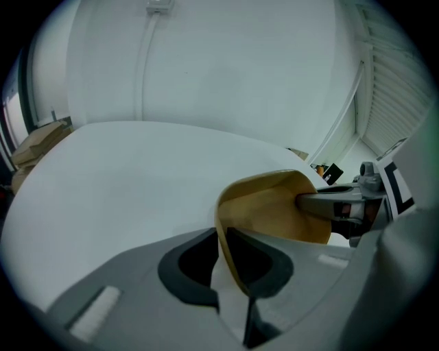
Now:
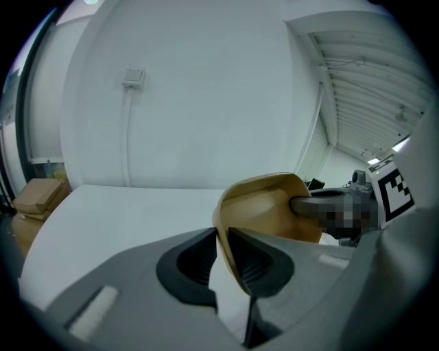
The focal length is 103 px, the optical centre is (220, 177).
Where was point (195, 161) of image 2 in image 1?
[223, 100]
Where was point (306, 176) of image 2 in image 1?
[327, 159]
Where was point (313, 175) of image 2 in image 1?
[334, 160]
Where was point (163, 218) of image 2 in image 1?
[180, 149]
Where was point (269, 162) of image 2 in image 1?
[300, 126]
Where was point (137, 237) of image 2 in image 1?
[139, 166]
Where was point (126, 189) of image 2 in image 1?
[136, 123]
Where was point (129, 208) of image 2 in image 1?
[136, 137]
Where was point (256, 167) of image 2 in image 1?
[286, 127]
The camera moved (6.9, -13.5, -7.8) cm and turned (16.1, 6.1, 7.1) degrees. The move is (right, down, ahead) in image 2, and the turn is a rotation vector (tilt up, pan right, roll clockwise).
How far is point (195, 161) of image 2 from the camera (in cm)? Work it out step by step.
Same point in image 1: (223, 100)
Lens distortion: too large to triangulate
Estimated depth ≈ 56.7 cm
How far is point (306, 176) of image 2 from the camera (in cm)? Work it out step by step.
Same point in image 1: (327, 159)
Lens distortion: too large to triangulate
Estimated depth ≈ 256.8 cm
